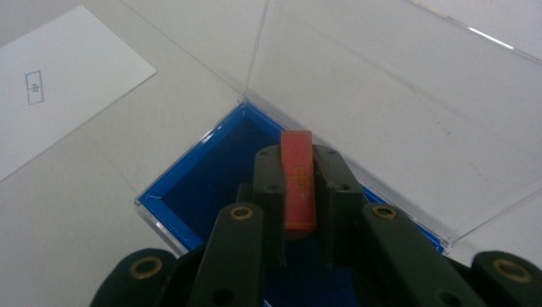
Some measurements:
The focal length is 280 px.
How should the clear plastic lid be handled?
Move it gently and avoid pressing hard on it, since thin clear plastic can crack or scratch.
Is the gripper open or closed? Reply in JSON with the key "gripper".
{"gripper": "closed"}
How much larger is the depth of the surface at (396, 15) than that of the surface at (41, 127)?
1.8 in.
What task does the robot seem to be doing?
Placing or picking up a red block at a blue box
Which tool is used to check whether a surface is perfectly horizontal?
A spirit level
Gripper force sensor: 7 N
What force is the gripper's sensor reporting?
7 N
